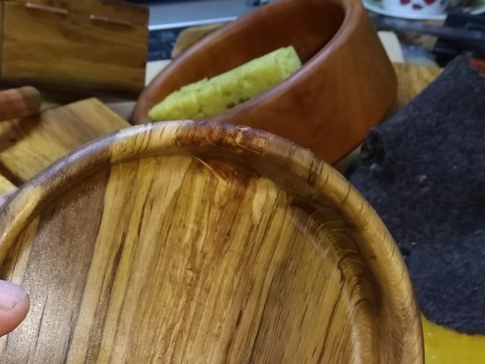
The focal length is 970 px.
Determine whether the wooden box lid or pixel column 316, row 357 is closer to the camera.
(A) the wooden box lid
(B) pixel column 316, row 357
B
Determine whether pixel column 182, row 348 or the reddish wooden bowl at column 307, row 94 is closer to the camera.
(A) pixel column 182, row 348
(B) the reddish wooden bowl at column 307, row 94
A
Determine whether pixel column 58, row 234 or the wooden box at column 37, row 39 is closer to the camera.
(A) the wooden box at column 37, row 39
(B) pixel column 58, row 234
B
